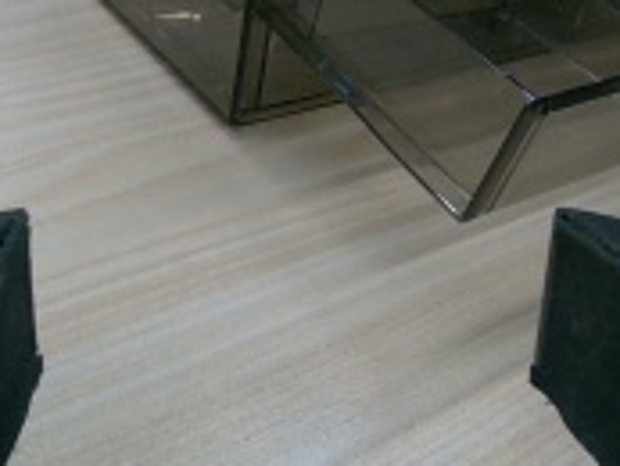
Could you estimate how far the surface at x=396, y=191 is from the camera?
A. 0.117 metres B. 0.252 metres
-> B
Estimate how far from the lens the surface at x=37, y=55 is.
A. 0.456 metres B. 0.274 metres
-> B
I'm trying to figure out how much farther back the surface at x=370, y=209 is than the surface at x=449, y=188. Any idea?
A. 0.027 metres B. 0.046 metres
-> B
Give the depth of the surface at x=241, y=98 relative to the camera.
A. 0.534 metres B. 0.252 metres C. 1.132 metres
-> B
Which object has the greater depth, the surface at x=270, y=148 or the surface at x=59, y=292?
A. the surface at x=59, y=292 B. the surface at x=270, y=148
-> B
